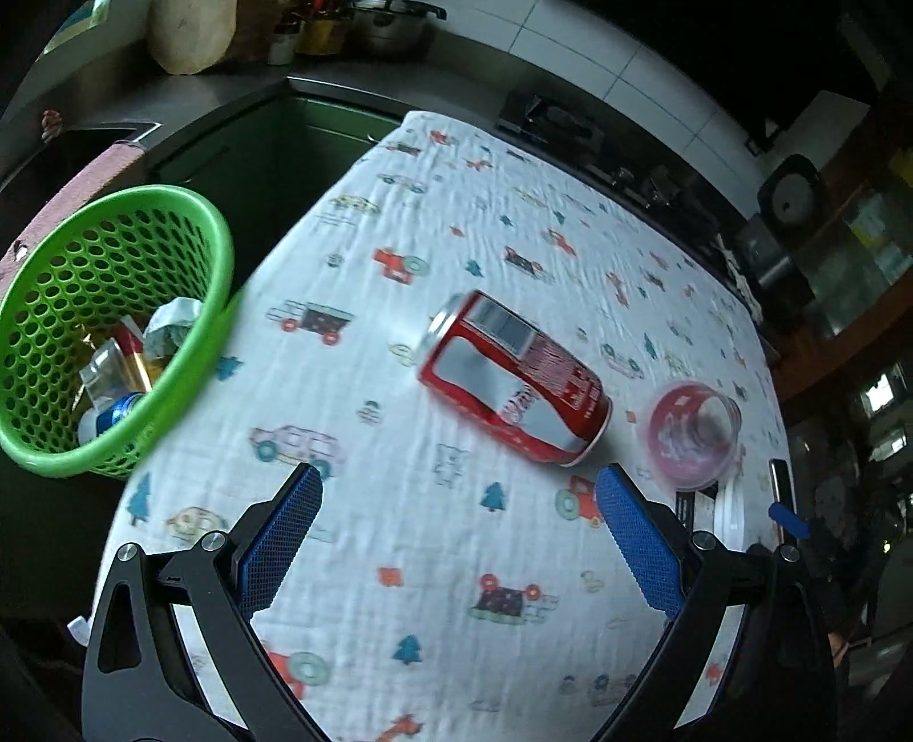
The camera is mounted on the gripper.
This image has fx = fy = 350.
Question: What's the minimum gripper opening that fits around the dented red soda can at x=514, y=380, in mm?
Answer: 64 millimetres

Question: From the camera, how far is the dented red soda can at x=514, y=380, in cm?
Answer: 18.2 centimetres

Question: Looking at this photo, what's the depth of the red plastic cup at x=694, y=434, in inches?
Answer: 9.3 inches

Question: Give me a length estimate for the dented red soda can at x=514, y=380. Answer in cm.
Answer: 11.3 centimetres

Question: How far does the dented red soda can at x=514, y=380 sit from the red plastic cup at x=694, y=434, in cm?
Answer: 17.7 centimetres

